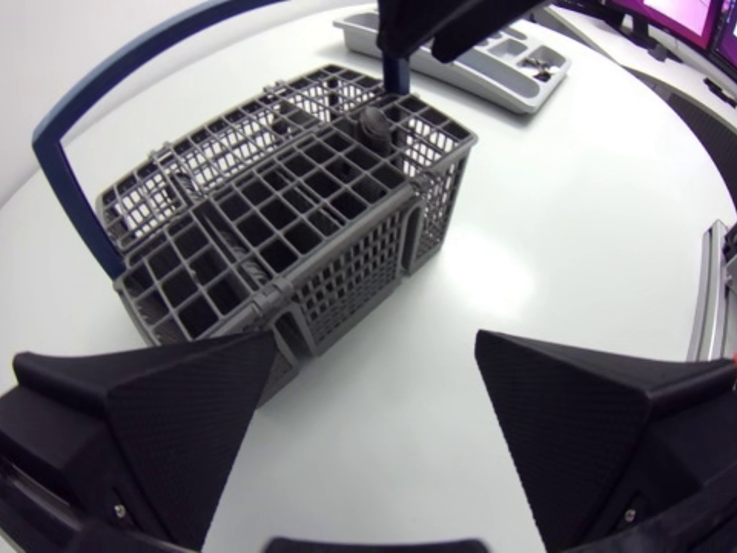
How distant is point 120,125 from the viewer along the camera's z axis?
1.388ft

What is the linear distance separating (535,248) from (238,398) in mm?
296

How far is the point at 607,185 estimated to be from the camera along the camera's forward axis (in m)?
0.350

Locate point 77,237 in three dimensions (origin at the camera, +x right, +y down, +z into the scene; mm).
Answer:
(-352, -39, 310)

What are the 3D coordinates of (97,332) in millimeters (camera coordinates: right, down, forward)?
(-257, 59, 254)

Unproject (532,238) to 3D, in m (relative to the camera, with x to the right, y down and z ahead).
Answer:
(0.157, -0.034, 0.307)

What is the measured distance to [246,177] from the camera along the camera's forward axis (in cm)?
18.1

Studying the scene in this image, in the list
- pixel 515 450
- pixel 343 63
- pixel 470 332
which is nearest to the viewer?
pixel 515 450

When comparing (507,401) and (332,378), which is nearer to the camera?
(507,401)

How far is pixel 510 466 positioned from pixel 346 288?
0.567 ft

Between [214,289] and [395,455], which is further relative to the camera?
[395,455]

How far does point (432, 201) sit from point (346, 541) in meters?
0.238

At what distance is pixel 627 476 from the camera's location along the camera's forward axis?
4.0cm

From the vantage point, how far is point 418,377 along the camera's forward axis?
0.803 ft

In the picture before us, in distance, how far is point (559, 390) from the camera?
0.065 meters

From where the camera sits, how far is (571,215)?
0.323 meters

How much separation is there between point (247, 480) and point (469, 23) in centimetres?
30.7

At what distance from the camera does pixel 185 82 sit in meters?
0.478

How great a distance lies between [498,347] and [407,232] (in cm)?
14.6

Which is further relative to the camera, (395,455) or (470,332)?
(470,332)

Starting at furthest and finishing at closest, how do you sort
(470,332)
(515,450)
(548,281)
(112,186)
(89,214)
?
(548,281) > (470,332) > (112,186) > (89,214) > (515,450)

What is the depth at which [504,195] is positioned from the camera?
1.095ft

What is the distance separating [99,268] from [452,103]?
0.480 m
